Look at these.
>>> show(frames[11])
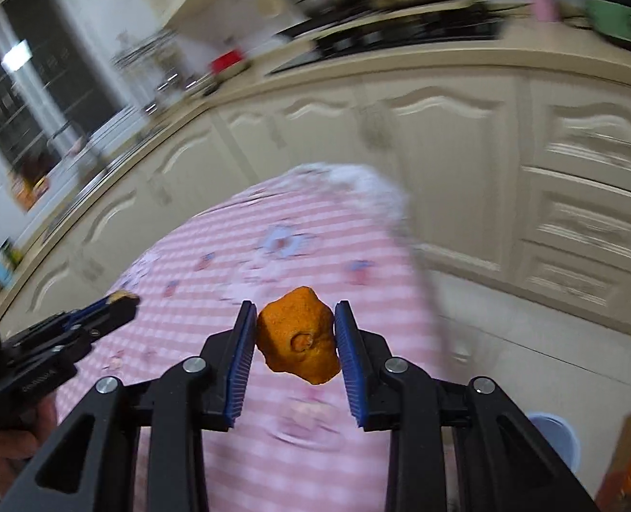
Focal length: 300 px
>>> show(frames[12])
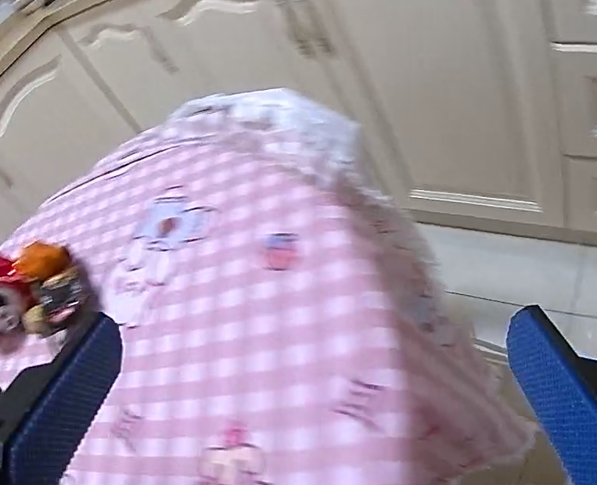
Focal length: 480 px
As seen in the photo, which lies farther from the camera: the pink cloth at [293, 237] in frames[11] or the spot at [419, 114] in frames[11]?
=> The spot at [419, 114] in frames[11].
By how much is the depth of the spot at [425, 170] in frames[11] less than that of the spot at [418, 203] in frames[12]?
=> 32.7 centimetres.
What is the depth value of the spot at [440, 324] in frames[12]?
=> 40.1 centimetres.
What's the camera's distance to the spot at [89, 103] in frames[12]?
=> 129.0 centimetres.
